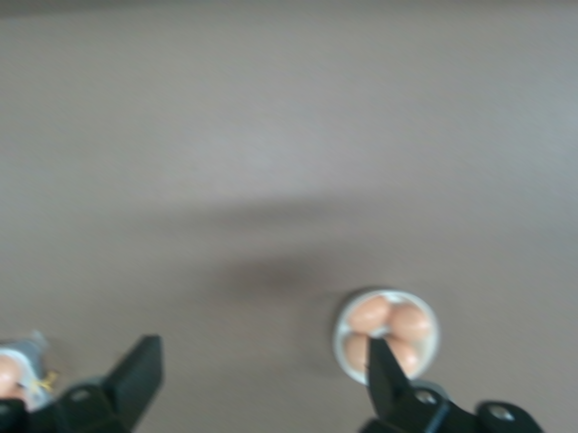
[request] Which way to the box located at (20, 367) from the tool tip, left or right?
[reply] Left.
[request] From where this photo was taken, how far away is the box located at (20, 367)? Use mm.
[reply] 408mm.
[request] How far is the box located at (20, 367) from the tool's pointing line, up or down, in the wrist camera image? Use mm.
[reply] Down by 144mm.
